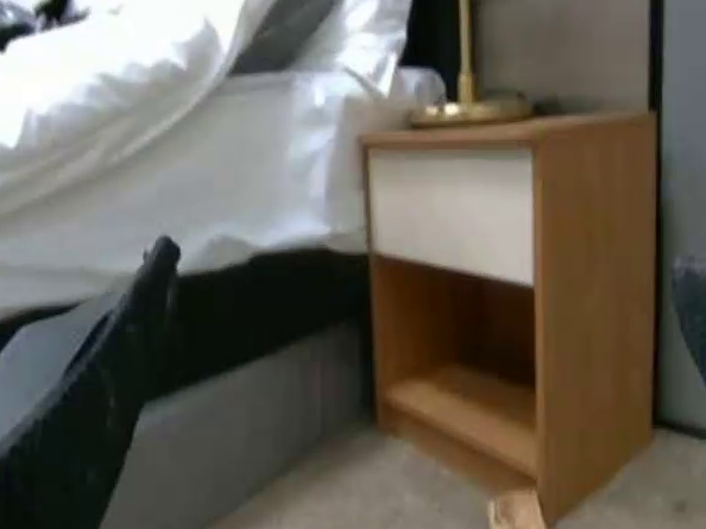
Depth ordering question: pixel (x=82, y=76) in front of pixel (x=568, y=1) relative to the camera? True or false?
true

Where along the depth axis is pixel (x=468, y=468), counting from the camera?
0.950 metres

How far is pixel (x=611, y=196) from where the picture was taken?
0.834 metres

What is the depth value of pixel (x=435, y=446)?
1.018 metres

How far off is pixel (x=345, y=413) from whoever took this picture?
1.131 metres

